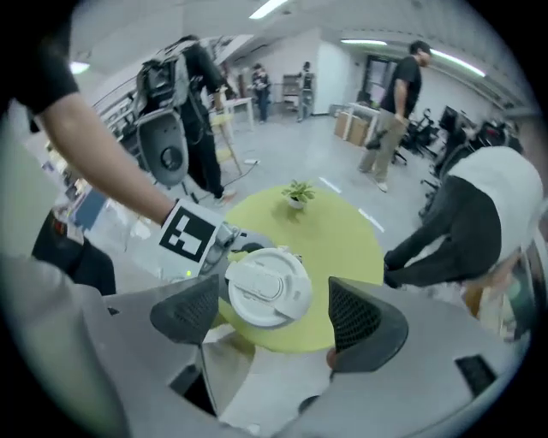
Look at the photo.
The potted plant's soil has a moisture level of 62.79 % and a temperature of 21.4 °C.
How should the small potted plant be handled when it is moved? Grip the pot gently, avoiding the leaves.
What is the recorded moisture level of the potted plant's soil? The recorded moisture level of the soil is 62.79 %.
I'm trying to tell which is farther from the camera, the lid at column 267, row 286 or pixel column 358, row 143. pixel column 358, row 143
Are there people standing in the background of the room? Yes, several people are standing there.
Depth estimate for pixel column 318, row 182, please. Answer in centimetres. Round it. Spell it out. one hundred fifty-two centimetres
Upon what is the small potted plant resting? The small potted plant is resting on the round yellow-green table.
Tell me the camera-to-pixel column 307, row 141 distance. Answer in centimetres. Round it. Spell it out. two hundred twenty-one centimetres
